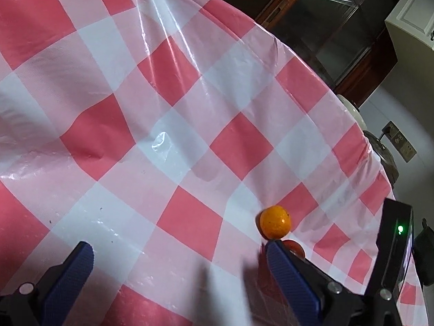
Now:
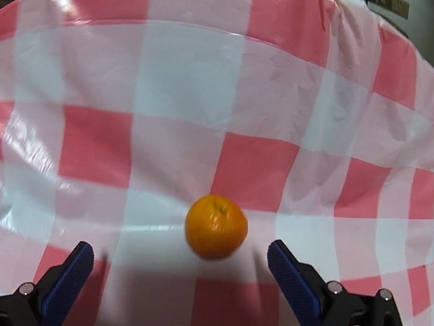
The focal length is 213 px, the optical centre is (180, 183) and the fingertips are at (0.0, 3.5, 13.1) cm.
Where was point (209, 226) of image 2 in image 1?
[280, 219]
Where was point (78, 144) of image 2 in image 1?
[230, 139]
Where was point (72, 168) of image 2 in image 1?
[219, 149]
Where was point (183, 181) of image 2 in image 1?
[268, 194]
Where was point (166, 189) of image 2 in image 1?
[257, 194]
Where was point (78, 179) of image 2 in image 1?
[218, 158]
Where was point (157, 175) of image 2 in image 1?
[259, 184]
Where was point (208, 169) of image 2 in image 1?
[280, 195]
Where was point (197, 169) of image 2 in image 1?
[277, 192]
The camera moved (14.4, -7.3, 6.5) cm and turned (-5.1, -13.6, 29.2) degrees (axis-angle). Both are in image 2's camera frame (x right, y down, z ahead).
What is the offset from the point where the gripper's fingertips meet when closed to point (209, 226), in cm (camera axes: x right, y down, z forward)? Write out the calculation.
Match in image 1: (280, 219)
Lens distortion: too large to triangulate
Estimated depth ≈ 11.8 cm
Right of the camera ≈ 1.7 cm
Down from the camera ≈ 2.5 cm
From the fingertips = (right, down, depth) - fingertips = (1.7, 2.5, 11.8) - (0.0, 3.5, 13.1) = (1.7, -1.0, -1.3) cm
Between the fingers? maybe
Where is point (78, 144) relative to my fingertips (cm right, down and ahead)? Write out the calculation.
Match in image 1: (230, 139)
Lens distortion: too large to triangulate
Estimated depth ≈ 13.8 cm
Right of the camera ≈ -7.3 cm
Down from the camera ≈ -2.8 cm
From the fingertips = (right, down, depth) - fingertips = (-7.3, -2.8, 13.8) - (0.0, 3.5, 13.1) = (-7.3, -6.3, 0.7) cm
Between the fingers? no
